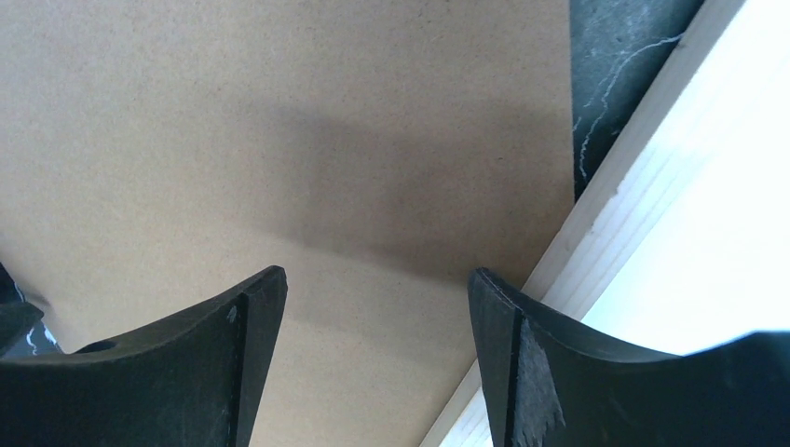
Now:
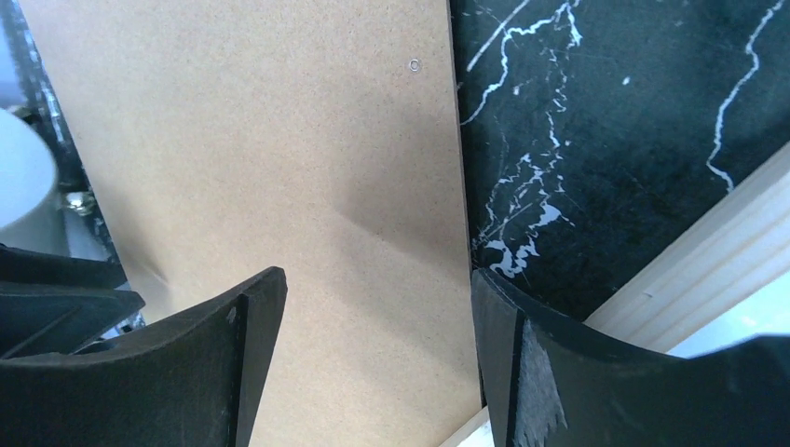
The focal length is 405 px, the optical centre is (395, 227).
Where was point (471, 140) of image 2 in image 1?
moved
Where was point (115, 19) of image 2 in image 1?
out of view
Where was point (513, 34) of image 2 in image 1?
out of view
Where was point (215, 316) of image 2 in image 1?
on the gripper
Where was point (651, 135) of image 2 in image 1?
out of view
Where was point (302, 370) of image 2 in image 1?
hidden
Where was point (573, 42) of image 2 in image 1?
out of view
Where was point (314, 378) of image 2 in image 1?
hidden
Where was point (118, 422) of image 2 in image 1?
on the gripper
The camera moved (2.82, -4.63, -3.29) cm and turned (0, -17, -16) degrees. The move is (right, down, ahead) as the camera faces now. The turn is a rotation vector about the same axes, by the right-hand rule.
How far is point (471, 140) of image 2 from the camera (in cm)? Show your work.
Same point in image 1: it moved, so can't triangulate
Depth by eye ~ 13.8 cm
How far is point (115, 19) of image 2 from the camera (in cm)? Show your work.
Same point in image 1: out of view, so can't triangulate
Depth by eye ~ 22.5 cm
